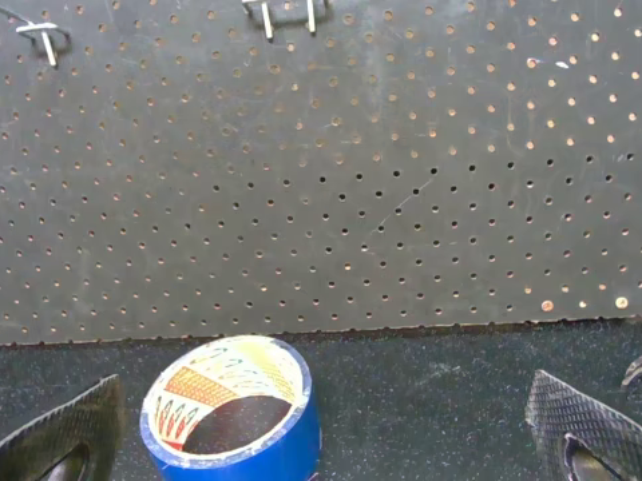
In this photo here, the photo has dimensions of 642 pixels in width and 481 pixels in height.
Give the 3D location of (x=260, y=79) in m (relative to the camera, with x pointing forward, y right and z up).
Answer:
(0.296, -0.041, 0.108)

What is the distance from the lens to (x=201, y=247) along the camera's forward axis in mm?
331

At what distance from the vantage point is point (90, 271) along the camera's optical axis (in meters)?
0.347

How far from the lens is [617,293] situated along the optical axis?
0.306 meters

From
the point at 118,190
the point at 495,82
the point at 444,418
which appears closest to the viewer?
the point at 444,418

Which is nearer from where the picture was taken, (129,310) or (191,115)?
(191,115)

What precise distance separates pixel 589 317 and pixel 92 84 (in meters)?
0.389

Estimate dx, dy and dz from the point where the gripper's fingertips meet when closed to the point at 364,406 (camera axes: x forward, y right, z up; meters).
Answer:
(0.176, 0.026, -0.074)

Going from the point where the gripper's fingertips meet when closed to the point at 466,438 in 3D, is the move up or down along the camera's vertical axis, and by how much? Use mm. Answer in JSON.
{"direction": "down", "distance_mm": 82}

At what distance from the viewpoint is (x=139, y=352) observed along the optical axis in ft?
1.146

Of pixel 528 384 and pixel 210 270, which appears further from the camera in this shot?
pixel 210 270

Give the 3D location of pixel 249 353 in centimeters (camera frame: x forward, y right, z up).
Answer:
(27.2, -4.4, -7.0)

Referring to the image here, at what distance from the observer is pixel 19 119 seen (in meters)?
0.320

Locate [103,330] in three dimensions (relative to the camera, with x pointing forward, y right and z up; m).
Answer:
(0.360, -0.179, -0.074)

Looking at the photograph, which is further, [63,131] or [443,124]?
[63,131]

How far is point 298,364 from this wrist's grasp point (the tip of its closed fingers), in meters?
0.150

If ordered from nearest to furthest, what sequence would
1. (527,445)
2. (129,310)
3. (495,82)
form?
1. (527,445)
2. (495,82)
3. (129,310)

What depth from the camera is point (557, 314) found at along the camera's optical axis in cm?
31.3

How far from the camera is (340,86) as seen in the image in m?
0.292

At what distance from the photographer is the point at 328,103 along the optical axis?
295 mm

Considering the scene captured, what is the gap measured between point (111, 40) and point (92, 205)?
118mm

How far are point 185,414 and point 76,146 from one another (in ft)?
0.679

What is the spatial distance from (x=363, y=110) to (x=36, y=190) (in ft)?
0.827

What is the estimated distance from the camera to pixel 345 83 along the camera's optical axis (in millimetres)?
291

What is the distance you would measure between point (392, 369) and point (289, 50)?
0.741ft

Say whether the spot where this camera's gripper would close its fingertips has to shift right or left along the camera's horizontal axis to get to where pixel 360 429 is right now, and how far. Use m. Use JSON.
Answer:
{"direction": "right", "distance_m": 0.022}

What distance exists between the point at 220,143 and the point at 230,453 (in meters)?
0.201
